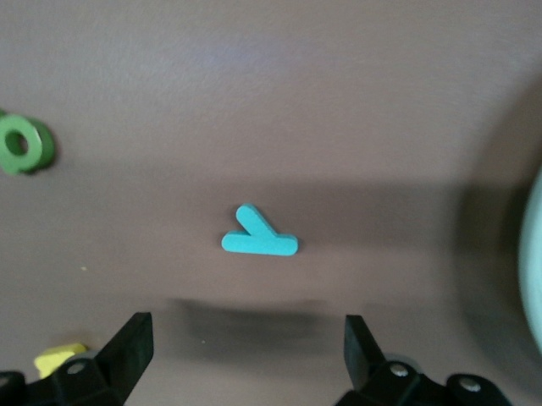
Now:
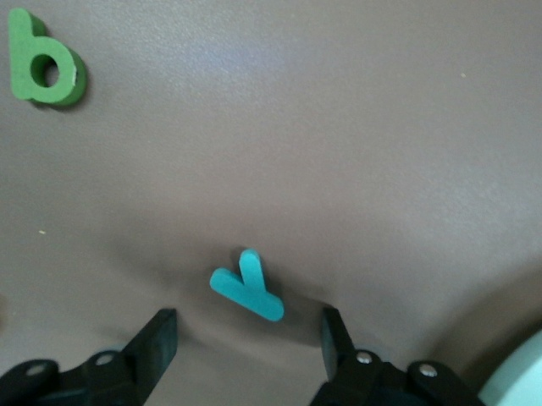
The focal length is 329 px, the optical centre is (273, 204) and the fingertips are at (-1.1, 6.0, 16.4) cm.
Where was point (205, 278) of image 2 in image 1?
[217, 244]
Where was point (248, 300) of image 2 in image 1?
[262, 247]
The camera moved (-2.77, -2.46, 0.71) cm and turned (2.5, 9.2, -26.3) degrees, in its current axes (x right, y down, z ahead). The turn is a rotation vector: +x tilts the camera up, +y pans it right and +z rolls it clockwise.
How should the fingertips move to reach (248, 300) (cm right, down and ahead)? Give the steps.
Same point in image 1: (262, 247)
Lens distortion: small
Corrected for the turn = (262, 247) rotated by (-2.5, -9.2, 26.3) degrees = (188, 241)
Disparity in x = 188 - 248 = -60 px
Pixels from centre = 188 - 273 = -85 px
Depth = (focal length · move right - pixels from centre · move ahead) / disparity = (329 · (-2.77) - (-85) · 0.71) / (-60) = (-911.33 - (-60.35)) / (-60) = -850.98 / (-60) = 14.2 cm
Right of the camera = (x - centre x) · depth / focal length = (248 - 273) · 14.2 / 329 = -1.1 cm
Down from the camera = (y - centre y) · depth / focal length = (300 - 204) · 14.2 / 329 = 4.1 cm
From the fingertips = (right, down, depth) - fingertips = (-1.1, 4.1, 14.2) - (-1.1, 6.0, 16.4) = (0.0, -1.9, -2.2) cm
Would closing now pinch that exact spot? no
